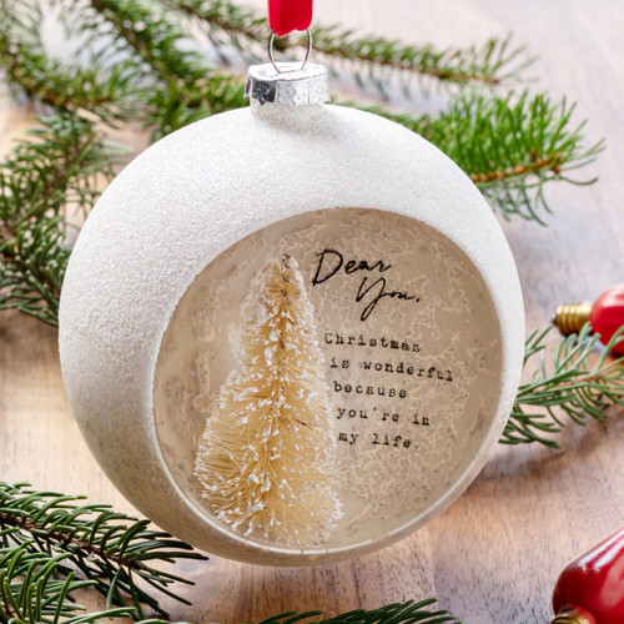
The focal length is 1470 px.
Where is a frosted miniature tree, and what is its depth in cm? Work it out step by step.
Location: (275, 423)
Opposite edges: (270, 538), (285, 256)
Apparent size = √((285 − 270)² + (538 − 256)²) = 282 px
Real size ≈ 6.0 cm
Distance from the camera = focal length × real size / apparent size = 1470 × 6.0 / 282 = 31.3 cm
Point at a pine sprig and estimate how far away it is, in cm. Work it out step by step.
Location: (507, 146)
Opposite edges: (347, 104), (594, 179)
Apparent size = √((594 − 347)² + (179 − 104)²) = 258 px
Real size ≈ 7.5 cm
Distance from the camera = focal length × real size / apparent size = 1470 × 7.5 / 258 = 42.7 cm
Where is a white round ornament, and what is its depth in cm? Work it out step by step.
Location: (292, 328)
Opposite edges: (277, 564), (307, 66)
Apparent size = √((307 − 277)² + (564 − 66)²) = 499 px
Real size ≈ 10.6 cm
Distance from the camera = focal length × real size / apparent size = 1470 × 10.6 / 499 = 31.2 cm
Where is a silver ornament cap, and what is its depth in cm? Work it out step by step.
Location: (287, 84)
Opposite edges: (246, 84), (328, 84)
Apparent size = 328 − 246 = 82 px
Real size ≈ 1.7 cm
Distance from the camera = focal length × real size / apparent size = 1470 × 1.7 / 82 = 30.5 cm
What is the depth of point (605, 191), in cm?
49.7
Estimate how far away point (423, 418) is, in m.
0.324
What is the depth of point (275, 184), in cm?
29.0
